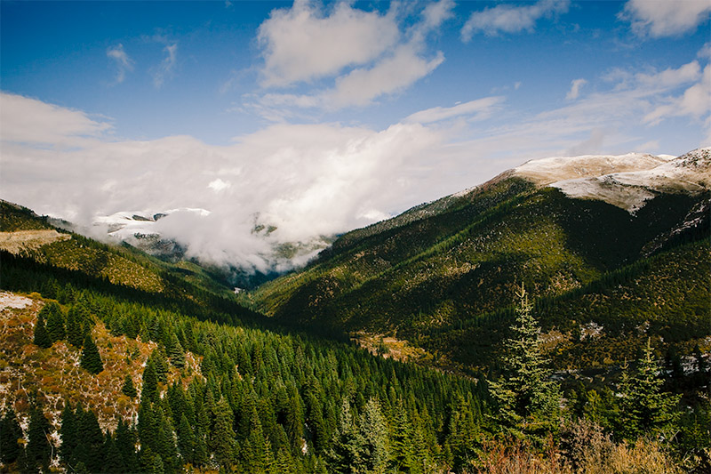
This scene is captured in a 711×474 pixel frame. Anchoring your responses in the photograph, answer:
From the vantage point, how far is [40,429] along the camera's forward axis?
54562 millimetres

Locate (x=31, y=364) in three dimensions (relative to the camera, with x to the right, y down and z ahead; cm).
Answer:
(-5730, 2248, 6384)

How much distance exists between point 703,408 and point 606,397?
15897 millimetres

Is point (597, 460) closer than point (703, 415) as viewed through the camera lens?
Yes

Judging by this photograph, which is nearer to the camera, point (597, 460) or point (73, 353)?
point (597, 460)

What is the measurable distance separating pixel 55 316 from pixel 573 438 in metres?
87.0

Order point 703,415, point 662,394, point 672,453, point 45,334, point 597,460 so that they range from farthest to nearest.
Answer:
point 45,334, point 703,415, point 662,394, point 672,453, point 597,460

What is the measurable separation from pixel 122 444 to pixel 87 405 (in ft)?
38.4

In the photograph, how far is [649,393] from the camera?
1476 inches

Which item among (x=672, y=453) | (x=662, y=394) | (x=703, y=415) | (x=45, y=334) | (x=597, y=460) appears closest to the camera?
(x=597, y=460)

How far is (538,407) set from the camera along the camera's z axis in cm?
2719

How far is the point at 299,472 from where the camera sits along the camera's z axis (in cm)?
6725

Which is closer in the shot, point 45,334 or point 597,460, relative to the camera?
point 597,460

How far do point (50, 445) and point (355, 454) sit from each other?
50.7 m

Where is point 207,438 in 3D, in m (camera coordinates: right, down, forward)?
(-28.93, 39.44, 70.56)

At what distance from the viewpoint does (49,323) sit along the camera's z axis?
69.6m

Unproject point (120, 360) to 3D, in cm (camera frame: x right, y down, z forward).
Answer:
(-4945, 2599, 7594)

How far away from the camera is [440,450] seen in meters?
76.6

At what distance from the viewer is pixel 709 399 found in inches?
2997

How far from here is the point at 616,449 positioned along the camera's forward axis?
69.8 feet

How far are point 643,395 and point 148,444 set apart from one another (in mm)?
71980

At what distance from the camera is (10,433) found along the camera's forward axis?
169ft

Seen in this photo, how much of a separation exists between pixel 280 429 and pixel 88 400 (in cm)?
3612
